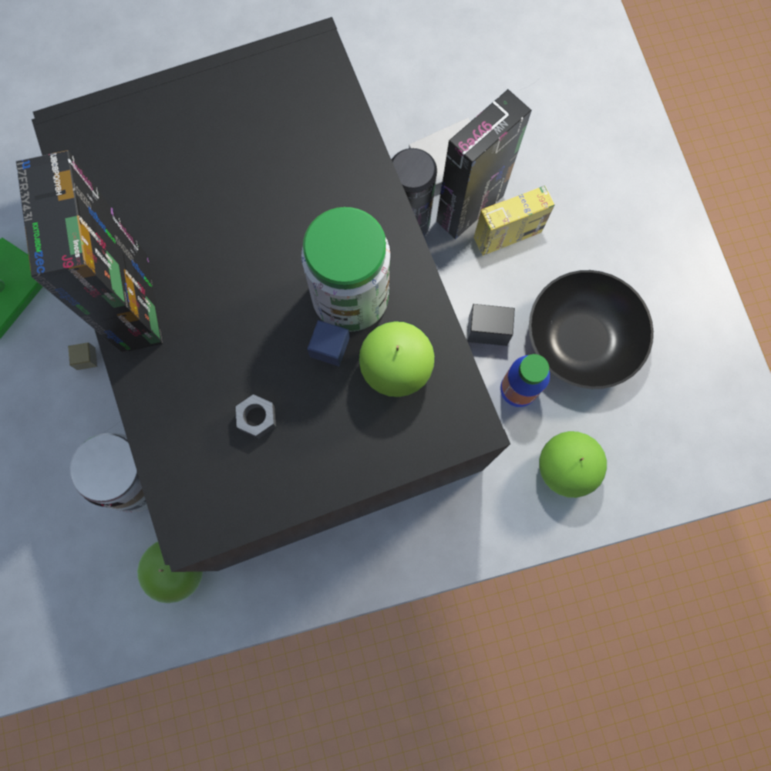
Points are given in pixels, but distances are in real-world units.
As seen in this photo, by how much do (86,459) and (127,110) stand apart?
35.2cm

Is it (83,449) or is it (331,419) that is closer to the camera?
(331,419)

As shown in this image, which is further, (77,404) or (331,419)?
(77,404)

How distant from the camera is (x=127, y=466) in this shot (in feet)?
2.519

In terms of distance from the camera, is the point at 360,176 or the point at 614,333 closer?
the point at 360,176

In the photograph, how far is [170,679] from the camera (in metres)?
1.530

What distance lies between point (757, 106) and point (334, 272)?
1666 millimetres

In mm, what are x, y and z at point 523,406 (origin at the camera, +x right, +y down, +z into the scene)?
(161, 25, 889)

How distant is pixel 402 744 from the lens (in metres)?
1.504

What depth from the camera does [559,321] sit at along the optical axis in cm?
91.1

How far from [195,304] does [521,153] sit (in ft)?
1.589

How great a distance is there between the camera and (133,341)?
68.2 centimetres

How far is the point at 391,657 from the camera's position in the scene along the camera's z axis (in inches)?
60.69

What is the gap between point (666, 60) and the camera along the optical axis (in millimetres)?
1868

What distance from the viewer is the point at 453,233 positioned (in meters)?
0.927

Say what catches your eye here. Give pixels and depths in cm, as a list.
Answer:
- cube (82, 356): 87.7 cm
- block (328, 343): 67.6 cm

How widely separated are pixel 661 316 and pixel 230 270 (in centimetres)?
51.8

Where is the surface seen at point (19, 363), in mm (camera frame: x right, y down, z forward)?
(-432, -26, 900)
